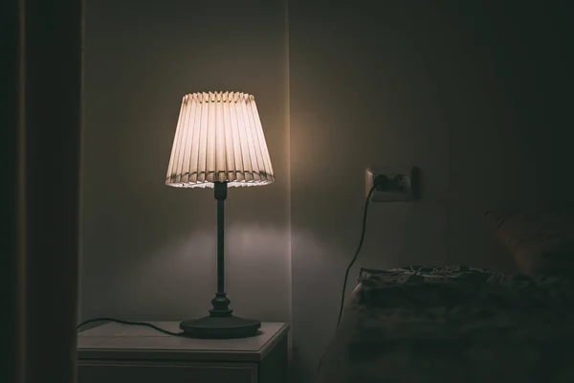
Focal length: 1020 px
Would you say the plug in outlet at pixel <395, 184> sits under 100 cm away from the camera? No
